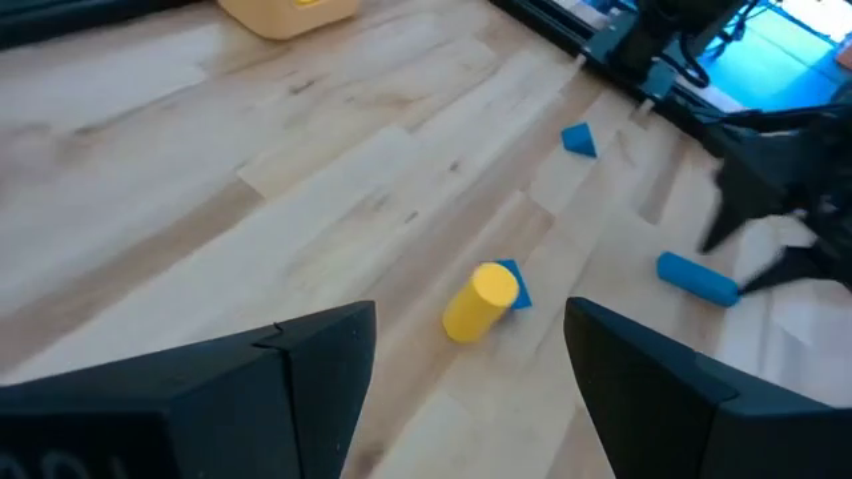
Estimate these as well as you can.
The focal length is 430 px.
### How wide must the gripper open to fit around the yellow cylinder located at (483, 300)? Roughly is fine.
roughly 0.03 metres

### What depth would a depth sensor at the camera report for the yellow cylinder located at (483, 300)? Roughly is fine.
roughly 0.26 metres

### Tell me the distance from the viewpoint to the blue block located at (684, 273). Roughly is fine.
roughly 0.39 metres

